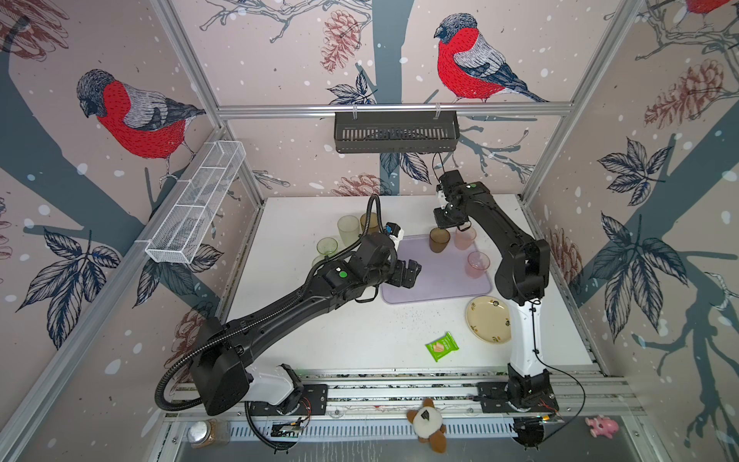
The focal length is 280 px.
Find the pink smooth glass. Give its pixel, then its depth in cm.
(474, 268), 92.2 cm
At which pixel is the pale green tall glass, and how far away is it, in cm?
(352, 230), 98.0 cm
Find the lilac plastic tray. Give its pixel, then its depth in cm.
(445, 277), 99.6 cm
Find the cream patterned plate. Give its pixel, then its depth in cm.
(488, 318), 87.3 cm
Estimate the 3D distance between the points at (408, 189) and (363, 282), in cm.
74.1
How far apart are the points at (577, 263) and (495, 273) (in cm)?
52.5
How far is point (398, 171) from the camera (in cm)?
117.1
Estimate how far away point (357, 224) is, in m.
1.015
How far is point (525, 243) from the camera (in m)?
0.589
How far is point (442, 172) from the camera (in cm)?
118.6
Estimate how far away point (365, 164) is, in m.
1.142
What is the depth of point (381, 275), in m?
0.631
